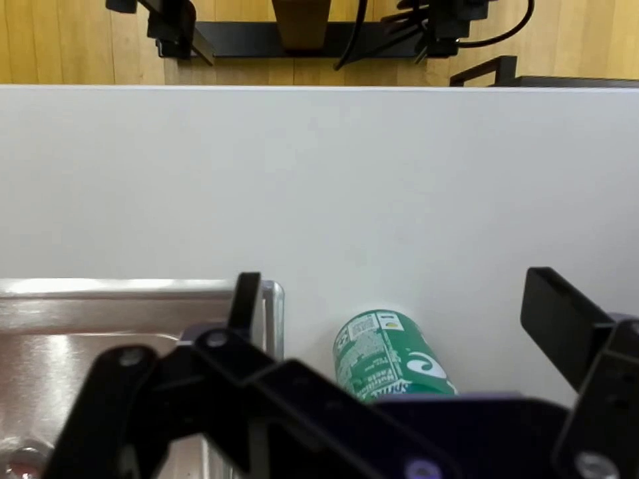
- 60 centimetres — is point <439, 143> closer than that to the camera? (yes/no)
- yes
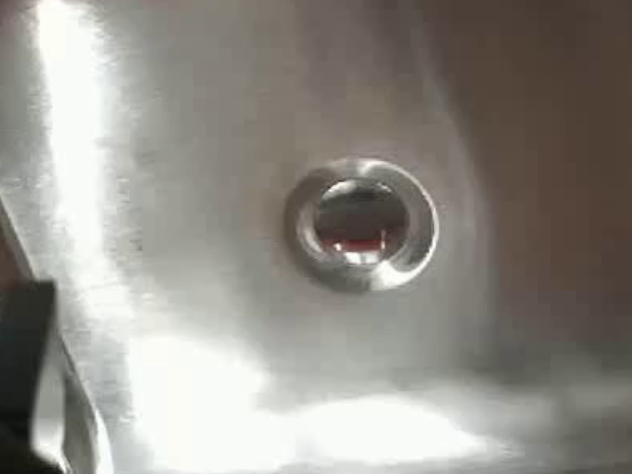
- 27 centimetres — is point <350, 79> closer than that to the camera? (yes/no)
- no
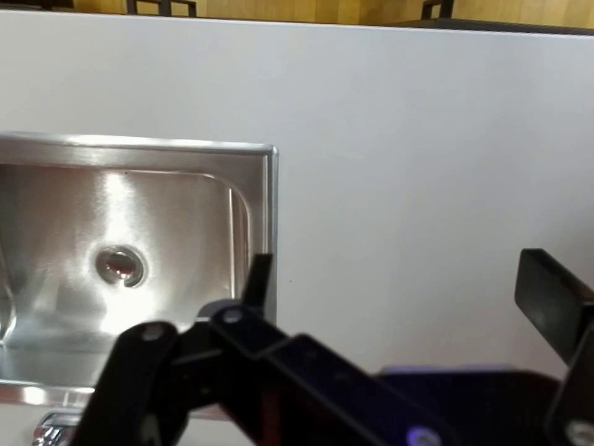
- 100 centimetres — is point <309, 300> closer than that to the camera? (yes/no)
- yes
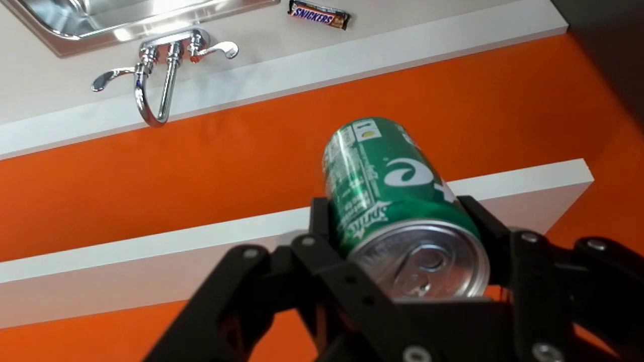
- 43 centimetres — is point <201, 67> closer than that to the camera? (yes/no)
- no
